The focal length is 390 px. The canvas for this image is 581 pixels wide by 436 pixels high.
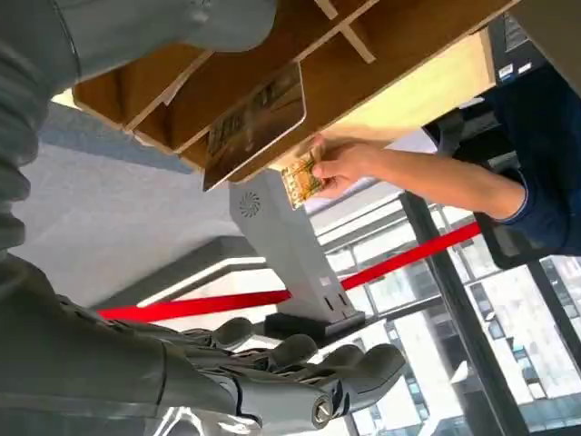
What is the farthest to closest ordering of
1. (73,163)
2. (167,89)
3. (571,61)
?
(73,163) > (571,61) > (167,89)

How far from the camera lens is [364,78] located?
176mm

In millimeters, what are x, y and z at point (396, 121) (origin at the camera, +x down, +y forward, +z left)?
(-136, 551, -149)

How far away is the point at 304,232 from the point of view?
1353 mm

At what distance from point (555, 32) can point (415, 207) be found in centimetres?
318.2

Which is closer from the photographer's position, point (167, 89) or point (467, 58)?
point (167, 89)

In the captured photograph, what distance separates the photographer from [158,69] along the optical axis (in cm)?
18.2

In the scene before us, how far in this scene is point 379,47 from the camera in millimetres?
173

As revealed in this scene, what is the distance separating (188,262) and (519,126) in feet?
10.14

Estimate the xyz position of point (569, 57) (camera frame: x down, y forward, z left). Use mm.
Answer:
(-100, 241, -173)

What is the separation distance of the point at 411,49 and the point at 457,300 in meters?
3.12

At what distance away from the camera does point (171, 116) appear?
20.7 cm

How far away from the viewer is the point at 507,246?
104.4 centimetres

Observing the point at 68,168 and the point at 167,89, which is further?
the point at 68,168

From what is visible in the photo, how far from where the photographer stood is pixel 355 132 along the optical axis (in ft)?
1.78

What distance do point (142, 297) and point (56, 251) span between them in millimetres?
1389

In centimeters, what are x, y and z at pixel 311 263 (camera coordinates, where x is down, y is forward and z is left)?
(15.0, 128.7, -7.1)

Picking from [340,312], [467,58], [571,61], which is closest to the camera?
[571,61]

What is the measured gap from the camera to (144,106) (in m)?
0.18

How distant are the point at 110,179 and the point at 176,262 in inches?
69.21

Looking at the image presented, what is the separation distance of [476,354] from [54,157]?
2.86 meters

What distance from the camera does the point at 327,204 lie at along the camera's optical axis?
10.992ft

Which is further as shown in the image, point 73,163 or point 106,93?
point 73,163
